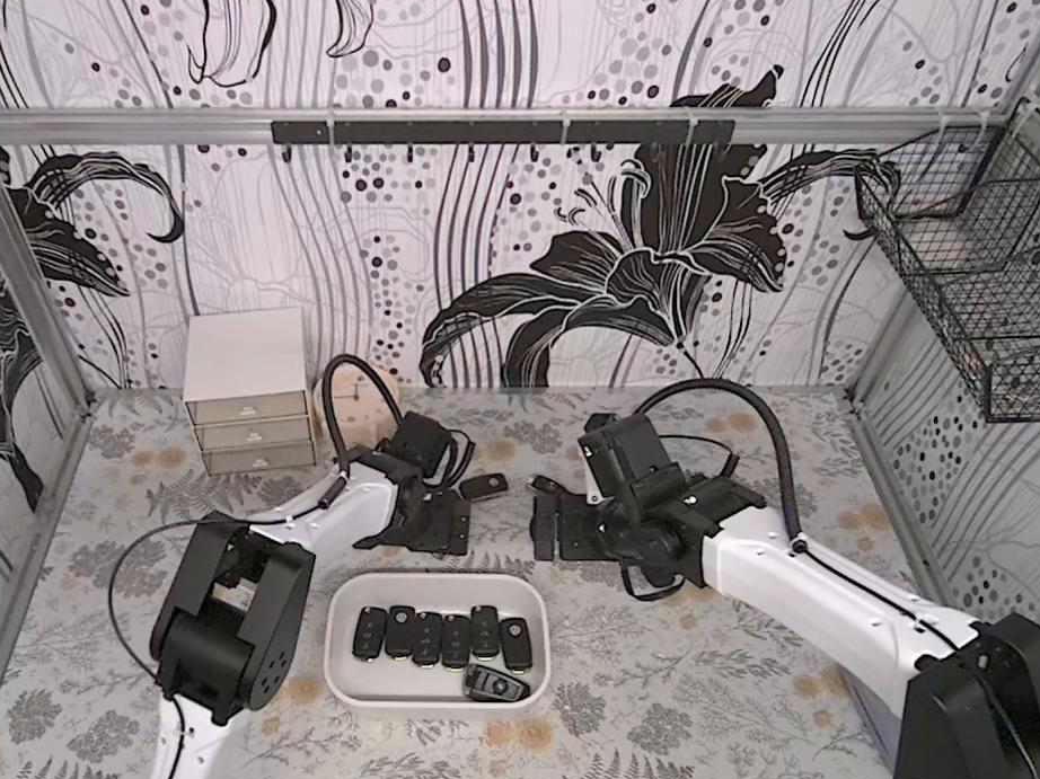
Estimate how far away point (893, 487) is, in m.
1.178
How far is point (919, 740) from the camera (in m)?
0.472
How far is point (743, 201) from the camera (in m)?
1.047
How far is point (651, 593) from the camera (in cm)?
74.6
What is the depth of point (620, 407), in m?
1.224
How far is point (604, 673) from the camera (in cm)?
94.8
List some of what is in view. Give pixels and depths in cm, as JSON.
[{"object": "silver black bmw key", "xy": [481, 680], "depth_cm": 92.6}]
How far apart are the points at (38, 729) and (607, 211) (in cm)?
91.5
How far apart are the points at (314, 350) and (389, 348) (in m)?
0.112
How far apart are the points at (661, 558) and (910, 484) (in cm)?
72.4
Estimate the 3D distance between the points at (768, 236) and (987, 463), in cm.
39.0
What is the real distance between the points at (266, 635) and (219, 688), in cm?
5.4
